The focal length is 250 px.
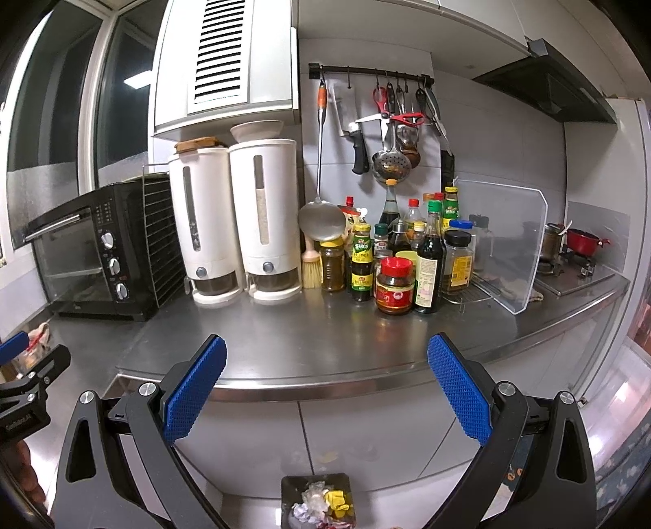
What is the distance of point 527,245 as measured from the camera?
435 millimetres

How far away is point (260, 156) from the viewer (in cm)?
49.5

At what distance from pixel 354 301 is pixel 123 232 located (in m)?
0.588

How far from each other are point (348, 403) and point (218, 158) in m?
0.596

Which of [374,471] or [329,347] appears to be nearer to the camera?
[329,347]

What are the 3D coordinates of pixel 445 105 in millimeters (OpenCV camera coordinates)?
(460, -617, 722)

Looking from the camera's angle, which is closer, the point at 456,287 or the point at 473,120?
the point at 456,287

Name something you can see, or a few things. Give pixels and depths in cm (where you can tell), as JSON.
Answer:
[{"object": "red pot", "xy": [584, 240]}, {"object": "small dark bin", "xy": [318, 501]}, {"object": "rail", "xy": [370, 71], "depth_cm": 56.9}, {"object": "clear splash guard", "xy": [505, 244]}, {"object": "steel counter", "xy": [326, 342], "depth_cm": 45.8}]

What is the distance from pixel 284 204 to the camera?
0.559 meters

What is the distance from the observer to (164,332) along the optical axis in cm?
47.9

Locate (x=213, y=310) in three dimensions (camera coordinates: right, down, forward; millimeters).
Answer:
(-279, 107, 579)

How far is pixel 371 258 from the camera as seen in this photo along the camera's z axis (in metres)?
0.574

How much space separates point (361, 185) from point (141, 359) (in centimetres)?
73.2

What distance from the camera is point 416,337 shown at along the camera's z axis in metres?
0.449

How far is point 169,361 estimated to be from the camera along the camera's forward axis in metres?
0.389

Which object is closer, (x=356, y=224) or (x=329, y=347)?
(x=329, y=347)

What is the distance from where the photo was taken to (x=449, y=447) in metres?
0.554

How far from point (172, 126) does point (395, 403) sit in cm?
88.0
